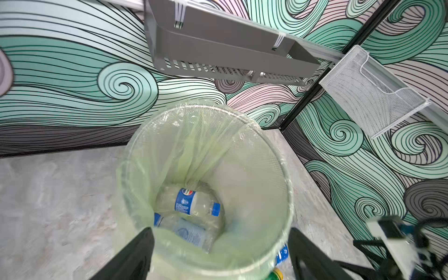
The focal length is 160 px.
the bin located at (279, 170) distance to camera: 0.289 meters
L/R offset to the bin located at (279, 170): 0.110 meters to the right
